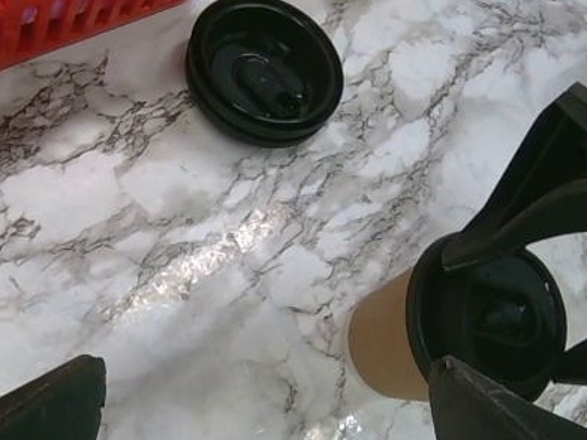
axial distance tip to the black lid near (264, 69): 0.24 m.
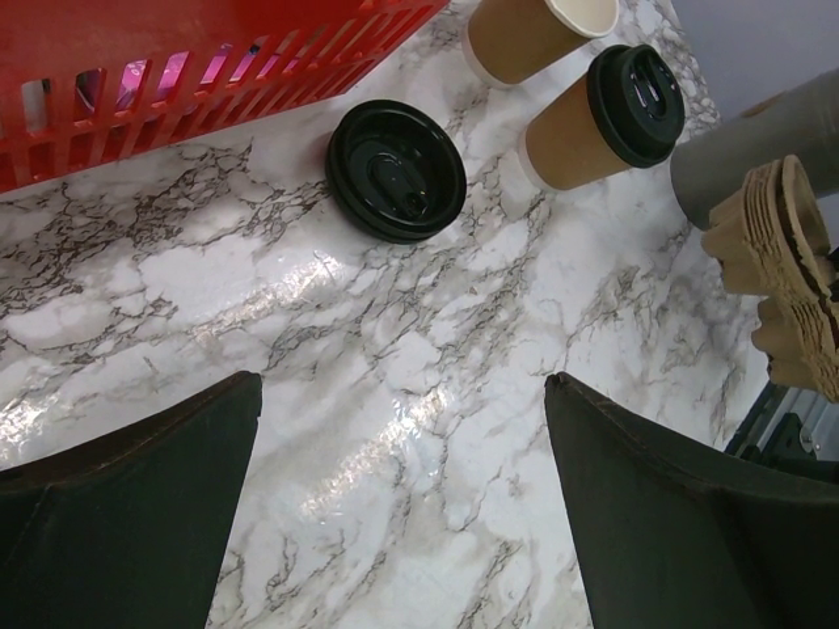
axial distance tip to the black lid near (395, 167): 0.21 m.
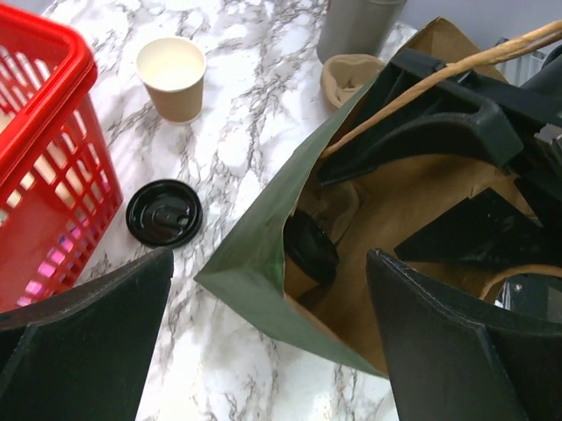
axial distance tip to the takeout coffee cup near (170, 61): 0.35 m.
